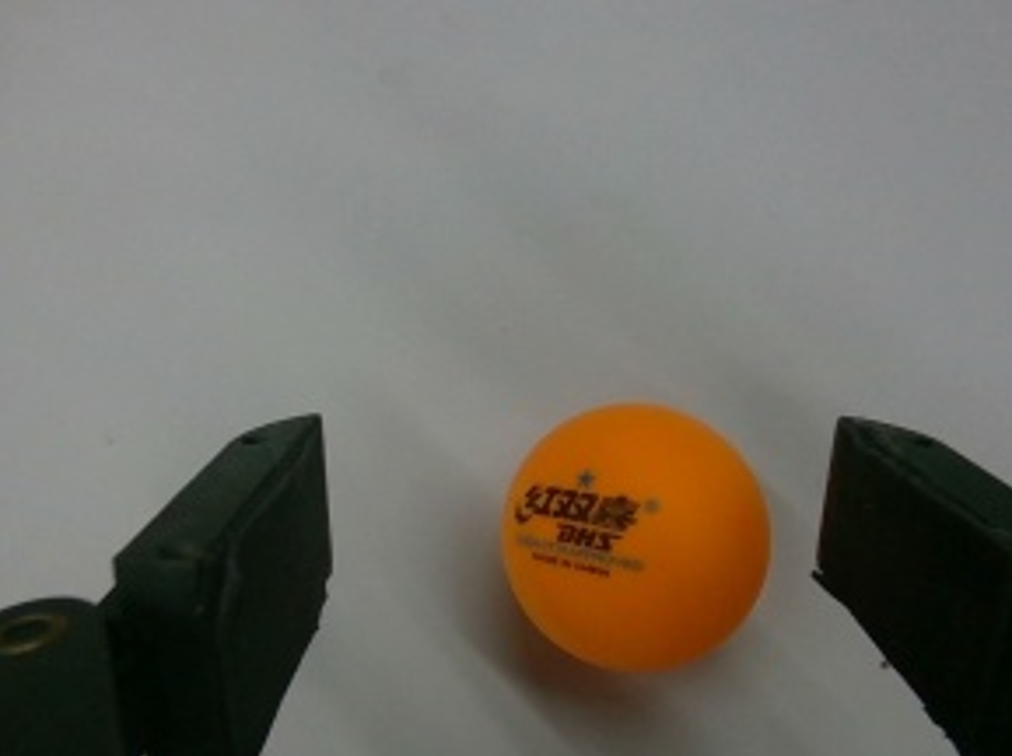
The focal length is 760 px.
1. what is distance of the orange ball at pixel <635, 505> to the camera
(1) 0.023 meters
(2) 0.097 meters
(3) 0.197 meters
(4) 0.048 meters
2
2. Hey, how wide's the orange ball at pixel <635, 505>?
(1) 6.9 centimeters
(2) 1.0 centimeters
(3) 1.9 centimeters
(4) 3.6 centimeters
4
